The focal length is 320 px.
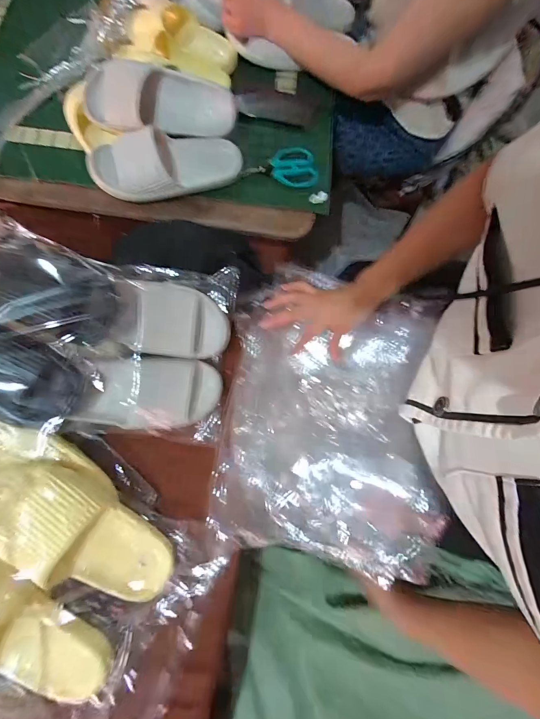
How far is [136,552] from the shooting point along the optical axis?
44.4 cm

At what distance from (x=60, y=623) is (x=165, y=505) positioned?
168 mm

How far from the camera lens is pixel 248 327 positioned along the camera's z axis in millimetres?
515

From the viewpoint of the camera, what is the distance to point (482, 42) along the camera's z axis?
0.556m

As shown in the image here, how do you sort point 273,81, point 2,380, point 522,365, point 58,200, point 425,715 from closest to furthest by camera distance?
point 522,365 < point 2,380 < point 58,200 < point 273,81 < point 425,715

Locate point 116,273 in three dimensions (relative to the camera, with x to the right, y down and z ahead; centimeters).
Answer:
(-23.1, -13.2, 44.2)

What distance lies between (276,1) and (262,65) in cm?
10.3

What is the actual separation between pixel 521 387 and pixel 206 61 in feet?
2.576

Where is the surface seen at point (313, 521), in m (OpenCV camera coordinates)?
(0.056, 0.219, 0.467)

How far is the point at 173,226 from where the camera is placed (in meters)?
0.514

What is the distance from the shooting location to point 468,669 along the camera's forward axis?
409mm

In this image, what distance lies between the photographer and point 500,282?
9.52 inches

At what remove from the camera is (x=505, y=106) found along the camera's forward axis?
0.706m

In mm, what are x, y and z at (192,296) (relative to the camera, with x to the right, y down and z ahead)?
(-123, -102, 476)

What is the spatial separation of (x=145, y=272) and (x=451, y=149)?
816 millimetres

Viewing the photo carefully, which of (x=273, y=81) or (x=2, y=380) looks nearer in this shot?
(x=2, y=380)

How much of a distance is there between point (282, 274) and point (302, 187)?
7.31 inches

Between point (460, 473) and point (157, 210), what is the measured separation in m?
0.586

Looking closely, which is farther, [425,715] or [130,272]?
[425,715]

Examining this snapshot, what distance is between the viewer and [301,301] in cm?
51.9

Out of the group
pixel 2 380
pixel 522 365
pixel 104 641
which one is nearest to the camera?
pixel 522 365

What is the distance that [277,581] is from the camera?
0.759m

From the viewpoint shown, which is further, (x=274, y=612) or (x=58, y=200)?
(x=274, y=612)
